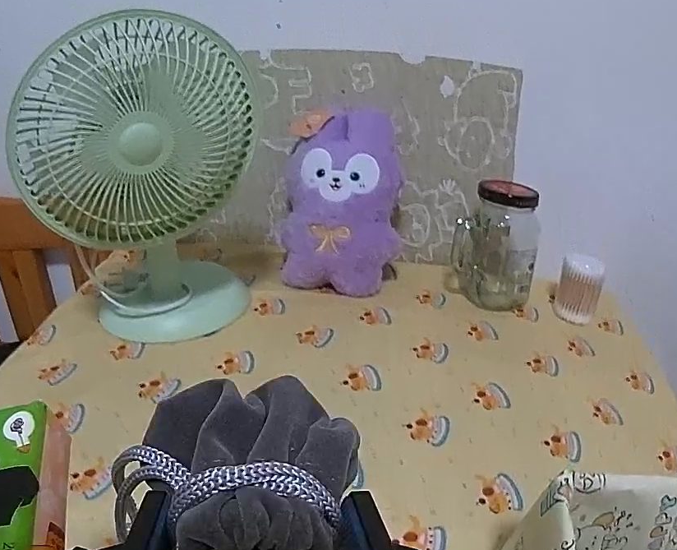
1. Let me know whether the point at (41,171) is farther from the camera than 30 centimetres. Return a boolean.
True
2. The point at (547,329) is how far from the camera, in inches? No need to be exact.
The camera is 21 inches from the point at (547,329).
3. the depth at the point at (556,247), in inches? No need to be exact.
About 26 inches from the camera.
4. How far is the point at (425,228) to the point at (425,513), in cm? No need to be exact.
approx 43 centimetres
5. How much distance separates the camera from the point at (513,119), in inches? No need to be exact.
Close to 24 inches.
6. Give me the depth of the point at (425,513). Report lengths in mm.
About 305 millimetres.
